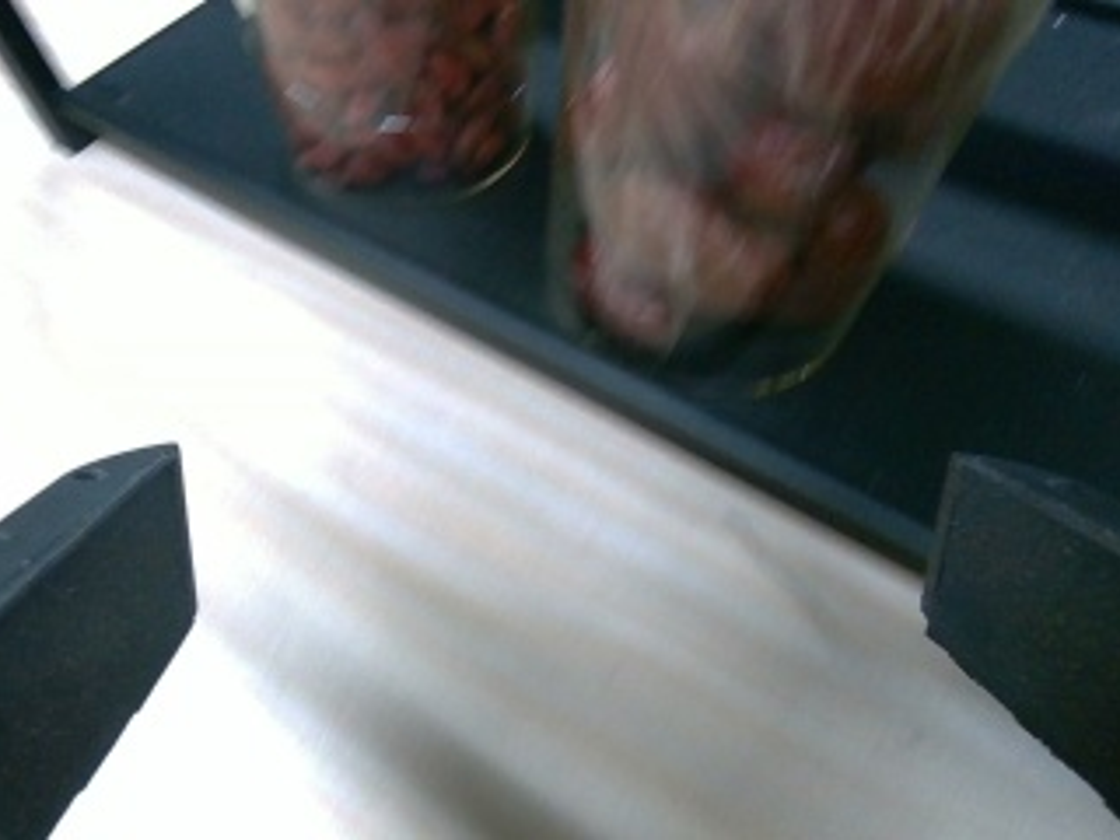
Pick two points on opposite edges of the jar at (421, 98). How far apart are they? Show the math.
Physical span ≈ 5.6 cm
Edges: (274, 98), (523, 98)
Apparent span = 523 - 274 = 249 px
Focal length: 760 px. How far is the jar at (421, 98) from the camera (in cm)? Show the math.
Distance = focal length · physical span / apparent span = 760 · 5.6 / 249 = 17.1 cm
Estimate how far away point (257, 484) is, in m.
0.159
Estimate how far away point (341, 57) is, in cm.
15.4
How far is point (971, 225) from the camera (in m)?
0.176
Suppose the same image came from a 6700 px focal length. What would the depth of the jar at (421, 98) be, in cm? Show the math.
Distance = focal length · physical span / apparent span = 6700 · 5.6 / 249 = 150.7 cm
